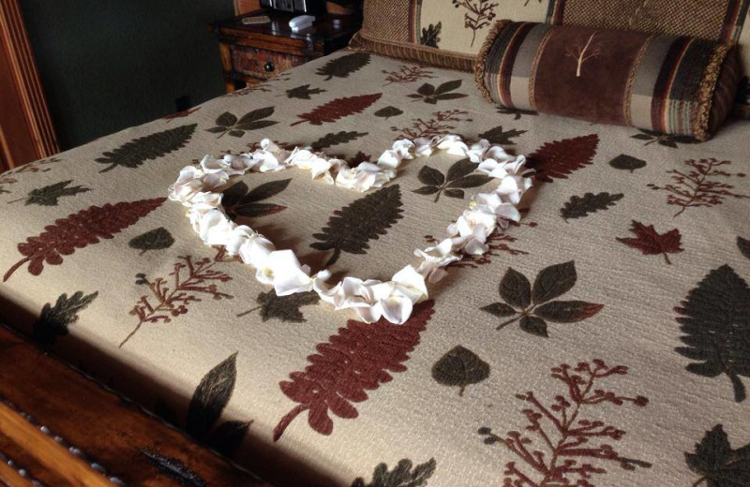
[request] Range to the nightstand drawer at x=262, y=61? Round it.
[reply] 10 feet
[request] What is the direct line distance between the brown striped bolster pillow at x=610, y=77 and the wooden nightstand at x=277, y=44? Round it.
[reply] 4 feet
[request] Which is nearest the camera out of the brown striped bolster pillow at x=610, y=77 and the wooden nightstand at x=277, y=44?
[reply] the brown striped bolster pillow
